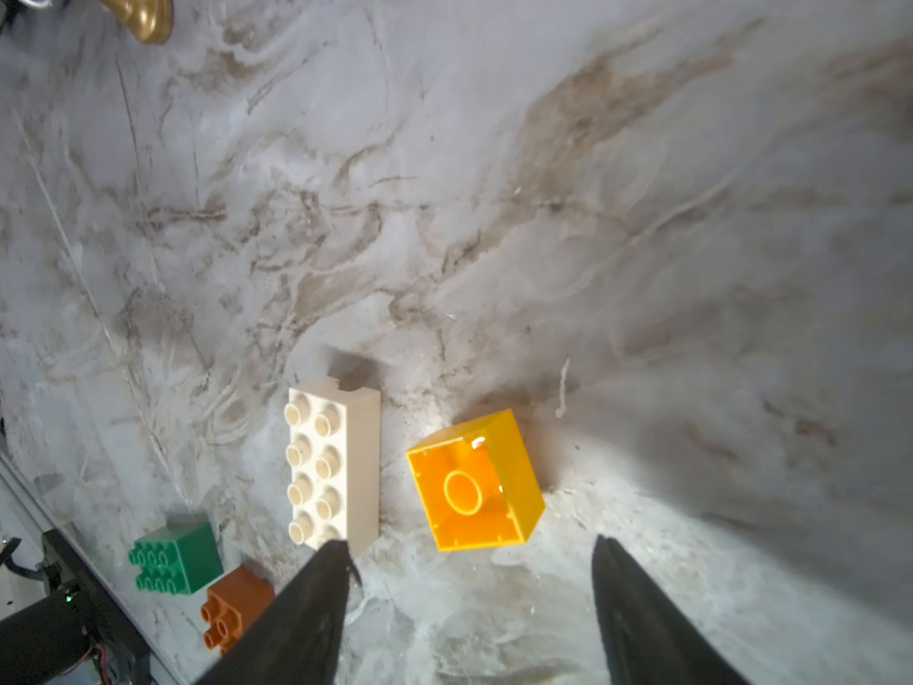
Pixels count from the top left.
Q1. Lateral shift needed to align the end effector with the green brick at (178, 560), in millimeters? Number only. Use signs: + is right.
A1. -175

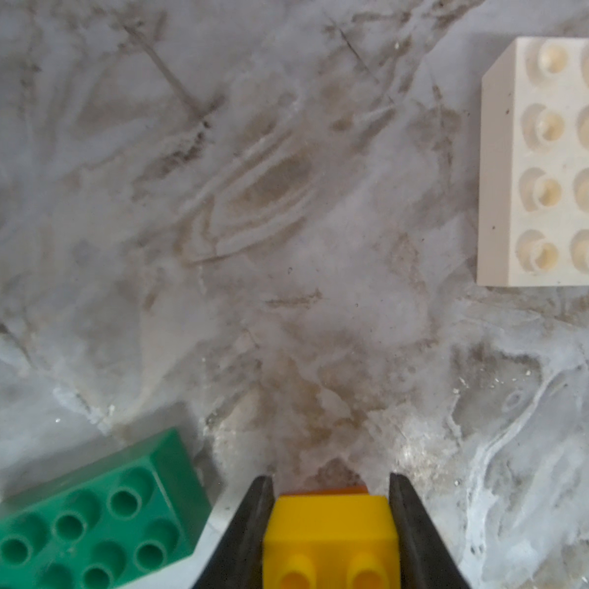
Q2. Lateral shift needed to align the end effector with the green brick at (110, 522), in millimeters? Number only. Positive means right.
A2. -64

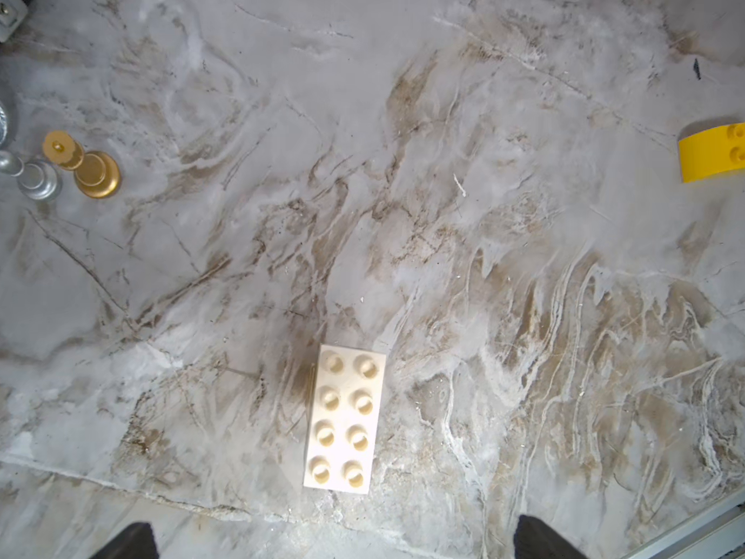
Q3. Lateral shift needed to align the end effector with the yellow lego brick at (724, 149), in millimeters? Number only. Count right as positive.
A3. 295

